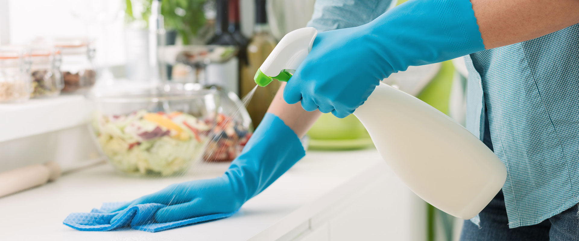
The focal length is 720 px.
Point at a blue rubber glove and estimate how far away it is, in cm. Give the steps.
Location: (235, 179)
Endpoints: (112, 222), (298, 139)
Apparent size = sqrt((298 - 112)^2 + (222 - 139)^2) = 204 px
True size: about 26.4 cm
Depth = focal length * true size / apparent size = 720 * 26.4 / 204 = 93.2 cm
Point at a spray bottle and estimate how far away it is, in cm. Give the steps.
Location: (410, 138)
Endpoints: (276, 46), (494, 195)
Apparent size = sqrt((494 - 276)^2 + (195 - 46)^2) = 264 px
True size: about 29.8 cm
Depth = focal length * true size / apparent size = 720 * 29.8 / 264 = 81.3 cm
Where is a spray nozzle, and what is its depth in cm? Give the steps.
Location: (286, 56)
Endpoints: (258, 85), (314, 28)
Apparent size = sqrt((314 - 258)^2 + (85 - 28)^2) = 80 px
True size: about 8.5 cm
Depth = focal length * true size / apparent size = 720 * 8.5 / 80 = 76.5 cm
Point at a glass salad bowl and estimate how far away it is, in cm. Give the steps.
Location: (155, 129)
Endpoints: (95, 136), (214, 121)
Apparent size = sqrt((214 - 95)^2 + (136 - 121)^2) = 120 px
True size: about 18.4 cm
Depth = focal length * true size / apparent size = 720 * 18.4 / 120 = 110.4 cm
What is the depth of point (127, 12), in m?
1.457
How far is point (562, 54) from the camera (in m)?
0.818
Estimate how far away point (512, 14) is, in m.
0.715
